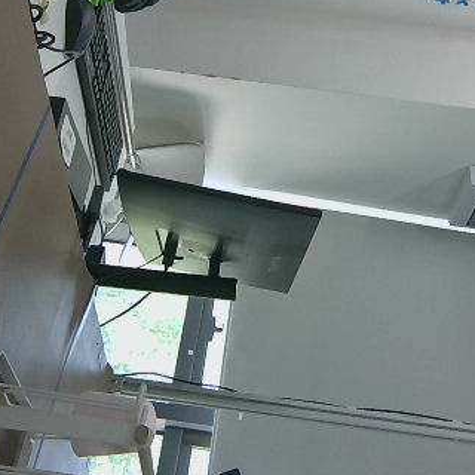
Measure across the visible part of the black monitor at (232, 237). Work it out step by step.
True size ≈ 30.7 cm
Opposite edges: (127, 215), (304, 252)
Size in pixels = sqrt((304 - 127)^2 + (252 - 215)^2) = 181 px
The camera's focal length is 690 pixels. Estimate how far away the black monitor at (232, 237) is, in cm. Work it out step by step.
Depth = focal length * true size / size in pixels = 690 * 30.7 / 181 = 117.0 cm
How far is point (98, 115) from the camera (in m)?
1.350
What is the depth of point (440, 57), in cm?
248.7
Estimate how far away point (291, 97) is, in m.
2.440
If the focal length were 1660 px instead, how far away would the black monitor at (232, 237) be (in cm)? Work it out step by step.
Depth = focal length * true size / size in pixels = 1660 * 30.7 / 181 = 281.6 cm
